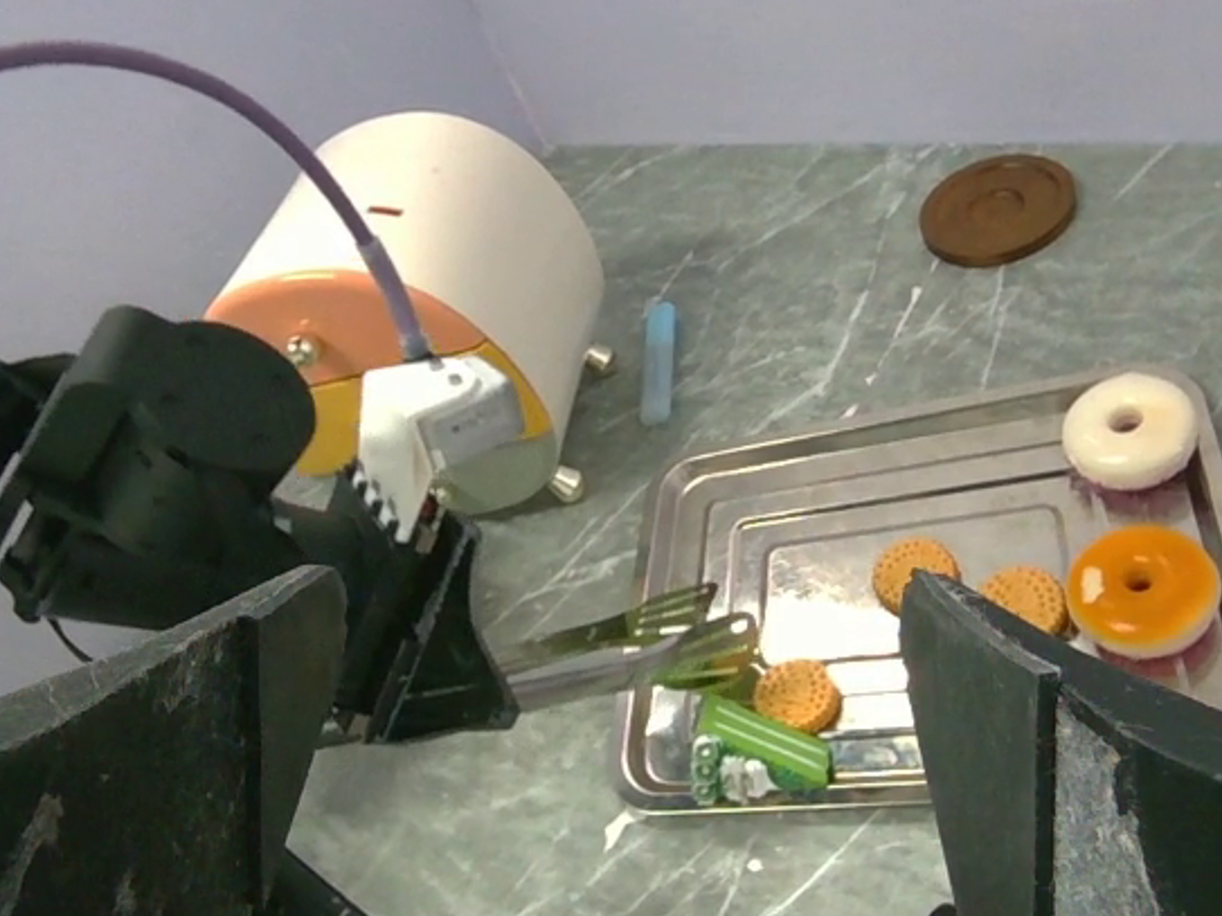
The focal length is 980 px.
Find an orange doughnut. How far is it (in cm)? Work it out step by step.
Position in the image: (1146, 579)
Endpoints: (1143, 525), (1143, 658)
Size in the image = 658 - 525 = 133 px
True size ~ 6.8 cm
Distance from the camera = focal length * true size / size in the image = 980 * 6.8 / 133 = 50.1 cm
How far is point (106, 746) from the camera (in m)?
0.086
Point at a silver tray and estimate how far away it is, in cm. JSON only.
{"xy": [775, 516], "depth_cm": 64.0}
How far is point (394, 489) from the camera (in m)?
0.377
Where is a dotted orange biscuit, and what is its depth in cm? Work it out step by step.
Position in the image: (795, 696)
Endpoints: (755, 696), (840, 696)
Size in the image = 840 - 755 = 85 px
True size ~ 4.8 cm
Distance from the camera = focal length * true size / size in the image = 980 * 4.8 / 85 = 55.3 cm
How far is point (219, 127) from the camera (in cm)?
82.4
